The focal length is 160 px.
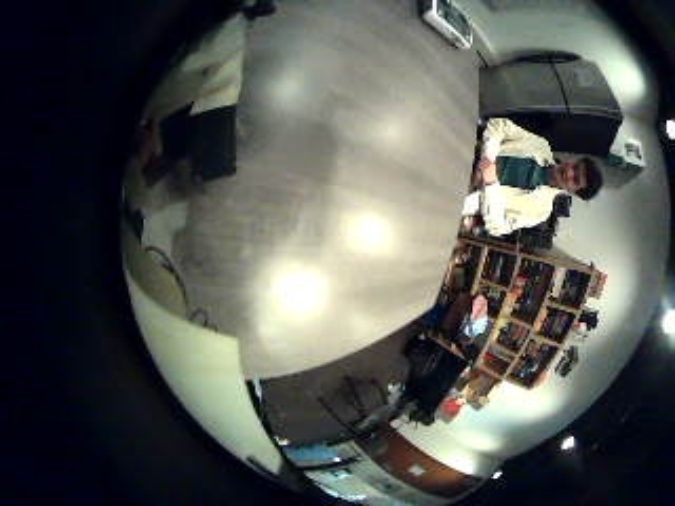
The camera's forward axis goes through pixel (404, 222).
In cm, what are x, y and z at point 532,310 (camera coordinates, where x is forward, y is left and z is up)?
(128.0, -139.8, -96.6)

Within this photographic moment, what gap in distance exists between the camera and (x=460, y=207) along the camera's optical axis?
0.365 meters

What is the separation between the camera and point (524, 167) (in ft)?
2.148

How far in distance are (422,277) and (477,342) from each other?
219.9cm

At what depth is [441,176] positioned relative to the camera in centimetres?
29.6

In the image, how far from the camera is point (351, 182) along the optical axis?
0.596 ft

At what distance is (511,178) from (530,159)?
14.4 centimetres

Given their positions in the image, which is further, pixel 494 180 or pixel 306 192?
pixel 494 180

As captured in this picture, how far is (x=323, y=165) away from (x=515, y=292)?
5.968ft

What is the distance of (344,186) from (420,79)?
0.240 meters

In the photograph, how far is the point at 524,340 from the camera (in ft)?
3.836

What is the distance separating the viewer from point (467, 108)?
33.1cm

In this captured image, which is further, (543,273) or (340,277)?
(543,273)

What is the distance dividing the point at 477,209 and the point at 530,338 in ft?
5.211

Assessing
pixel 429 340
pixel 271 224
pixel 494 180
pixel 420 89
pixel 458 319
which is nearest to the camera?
pixel 271 224

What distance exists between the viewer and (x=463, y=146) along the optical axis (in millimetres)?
334

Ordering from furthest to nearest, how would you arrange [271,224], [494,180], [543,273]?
[543,273] > [494,180] > [271,224]

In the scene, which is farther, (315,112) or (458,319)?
(458,319)

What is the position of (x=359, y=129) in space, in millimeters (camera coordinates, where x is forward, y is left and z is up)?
(175, 56, 115)

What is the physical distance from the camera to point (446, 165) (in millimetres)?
301

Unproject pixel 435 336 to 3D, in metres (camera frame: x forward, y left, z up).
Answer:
(1.789, -0.403, -1.496)

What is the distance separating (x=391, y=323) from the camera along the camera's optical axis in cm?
27.2

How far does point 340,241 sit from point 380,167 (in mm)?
109
